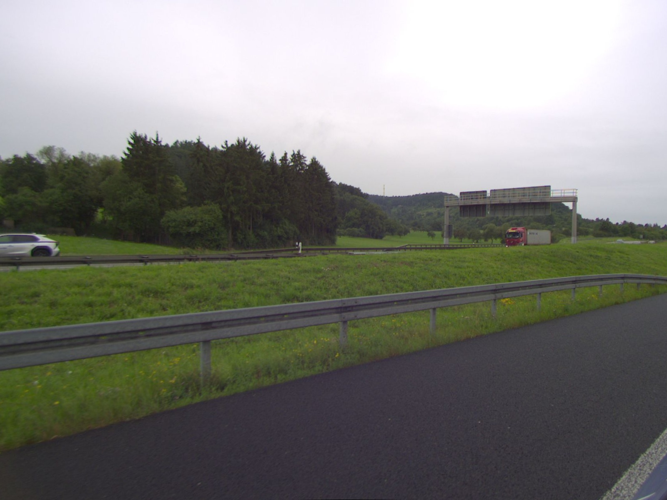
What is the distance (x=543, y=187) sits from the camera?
5718cm

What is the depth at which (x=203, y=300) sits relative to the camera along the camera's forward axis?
28.6 ft

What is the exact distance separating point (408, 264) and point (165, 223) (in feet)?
171

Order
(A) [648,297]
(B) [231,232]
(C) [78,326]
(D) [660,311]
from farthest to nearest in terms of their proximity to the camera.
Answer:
(B) [231,232] > (A) [648,297] > (D) [660,311] > (C) [78,326]

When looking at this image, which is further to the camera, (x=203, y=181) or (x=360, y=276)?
(x=203, y=181)

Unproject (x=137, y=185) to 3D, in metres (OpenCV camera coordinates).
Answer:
(-28.71, -9.13, 61.98)

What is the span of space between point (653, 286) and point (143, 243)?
57.4 meters

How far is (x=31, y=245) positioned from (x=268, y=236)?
155ft

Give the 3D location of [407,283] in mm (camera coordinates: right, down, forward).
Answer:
(2258, 960, 12394)

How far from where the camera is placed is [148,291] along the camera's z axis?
8.70 m

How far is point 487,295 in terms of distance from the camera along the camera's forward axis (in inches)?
312

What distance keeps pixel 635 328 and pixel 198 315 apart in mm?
8220

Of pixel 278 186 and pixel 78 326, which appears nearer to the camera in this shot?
pixel 78 326

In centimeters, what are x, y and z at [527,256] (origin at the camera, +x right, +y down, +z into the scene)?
(993, 35, 2074)

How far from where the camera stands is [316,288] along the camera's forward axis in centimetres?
1019

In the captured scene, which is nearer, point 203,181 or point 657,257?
point 657,257

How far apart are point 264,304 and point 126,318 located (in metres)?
2.64

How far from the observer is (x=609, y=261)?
82.5 ft

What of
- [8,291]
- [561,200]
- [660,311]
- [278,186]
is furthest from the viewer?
[278,186]

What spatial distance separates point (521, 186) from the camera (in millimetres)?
59489

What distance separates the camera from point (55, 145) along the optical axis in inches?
2813

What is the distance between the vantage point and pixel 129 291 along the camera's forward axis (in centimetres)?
859

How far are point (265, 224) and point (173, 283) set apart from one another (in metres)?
61.6
